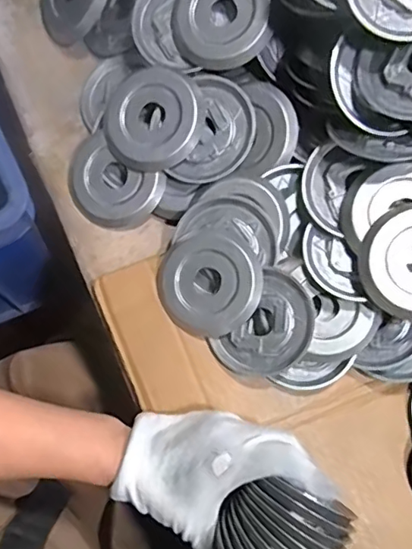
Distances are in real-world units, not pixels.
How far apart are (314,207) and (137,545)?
1.118 ft

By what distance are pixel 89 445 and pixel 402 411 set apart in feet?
0.823

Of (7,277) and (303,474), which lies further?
(7,277)

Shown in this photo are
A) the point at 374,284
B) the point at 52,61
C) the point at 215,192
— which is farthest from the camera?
the point at 52,61

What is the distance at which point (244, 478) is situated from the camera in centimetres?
33.5

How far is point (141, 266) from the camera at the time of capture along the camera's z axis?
17.44 inches

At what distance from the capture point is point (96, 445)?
1.155ft

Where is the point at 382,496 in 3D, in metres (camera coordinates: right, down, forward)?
(0.141, 0.179, 0.410)

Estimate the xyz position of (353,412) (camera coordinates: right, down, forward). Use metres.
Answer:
(0.120, 0.114, 0.425)

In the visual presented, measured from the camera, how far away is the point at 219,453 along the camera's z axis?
0.337m

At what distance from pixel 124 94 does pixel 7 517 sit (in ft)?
1.181

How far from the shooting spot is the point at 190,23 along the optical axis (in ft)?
1.501

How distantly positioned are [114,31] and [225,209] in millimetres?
209

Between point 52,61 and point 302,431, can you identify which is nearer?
point 302,431

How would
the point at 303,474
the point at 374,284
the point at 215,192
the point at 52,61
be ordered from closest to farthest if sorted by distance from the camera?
1. the point at 303,474
2. the point at 374,284
3. the point at 215,192
4. the point at 52,61

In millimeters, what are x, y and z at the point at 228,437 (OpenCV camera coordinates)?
(15, 111, 347)

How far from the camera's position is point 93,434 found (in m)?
0.358

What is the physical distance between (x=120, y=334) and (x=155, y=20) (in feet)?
0.872

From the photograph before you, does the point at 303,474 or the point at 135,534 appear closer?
the point at 303,474

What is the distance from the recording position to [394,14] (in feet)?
1.247

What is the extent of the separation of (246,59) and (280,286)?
18.9cm

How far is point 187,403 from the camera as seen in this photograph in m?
0.415

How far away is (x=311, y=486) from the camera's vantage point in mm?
334
